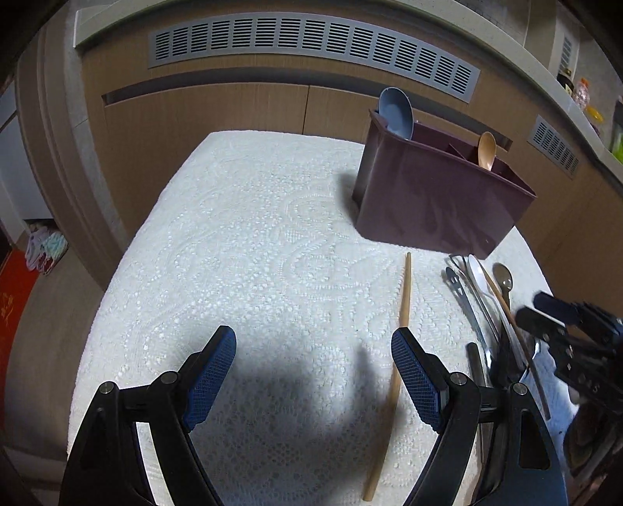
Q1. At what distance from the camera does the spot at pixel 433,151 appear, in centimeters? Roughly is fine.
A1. 15 centimeters or so.

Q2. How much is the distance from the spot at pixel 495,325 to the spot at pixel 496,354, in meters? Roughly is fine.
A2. roughly 0.03 meters

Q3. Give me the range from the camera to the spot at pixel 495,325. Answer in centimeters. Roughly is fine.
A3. About 18 centimeters.

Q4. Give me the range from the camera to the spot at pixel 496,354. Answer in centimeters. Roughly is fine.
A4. It's roughly 16 centimeters from the lens.

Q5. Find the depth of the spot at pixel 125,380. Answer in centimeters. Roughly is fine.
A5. It's roughly 11 centimeters from the lens.

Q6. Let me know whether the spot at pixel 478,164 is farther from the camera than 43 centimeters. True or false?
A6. false

